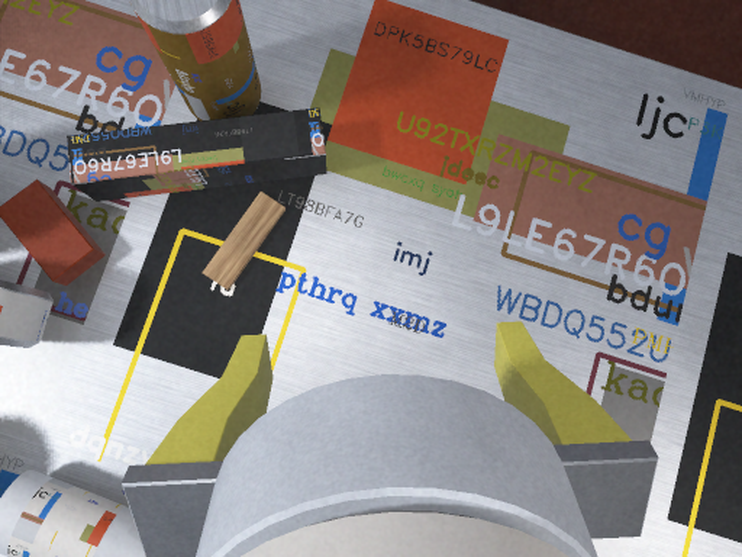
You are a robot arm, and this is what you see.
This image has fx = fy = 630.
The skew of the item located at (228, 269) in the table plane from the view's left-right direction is 56 degrees.
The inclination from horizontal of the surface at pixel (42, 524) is 16 degrees.
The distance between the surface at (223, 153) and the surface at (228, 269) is 3.0 inches.
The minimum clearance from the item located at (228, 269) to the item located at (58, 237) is 2.6 inches.
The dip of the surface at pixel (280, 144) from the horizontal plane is 0 degrees.
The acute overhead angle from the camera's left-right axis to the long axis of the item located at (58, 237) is 49 degrees.
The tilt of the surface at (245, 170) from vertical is 1 degree.
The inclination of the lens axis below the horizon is 81 degrees.
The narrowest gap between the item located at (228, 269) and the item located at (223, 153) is 0.3 inches.
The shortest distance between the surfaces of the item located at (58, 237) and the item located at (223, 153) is 0.7 inches.
